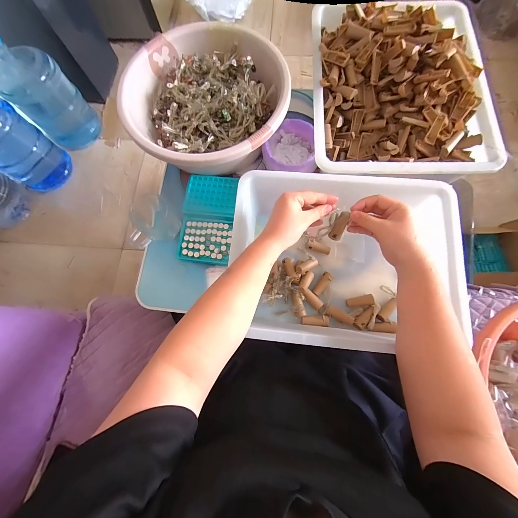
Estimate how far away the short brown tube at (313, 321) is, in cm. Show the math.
Edge pixels: (301, 320), (329, 320)
Physical size ≈ 5.4 cm
Size in pixels = 329 − 301 = 28 px
Focal length ≈ 230 px
Distance = focal length × physical size ÷ size in pixels = 230 × 5.4 ÷ 28 = 44.4 cm
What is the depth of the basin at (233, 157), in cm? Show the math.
Edge pixels: (116, 95), (291, 95)
Physical size ≈ 37.2 cm
Size in pixels = 291 − 116 = 175 px
Distance = focal length × physical size ÷ size in pixels = 230 × 37.2 ÷ 175 = 48.9 cm
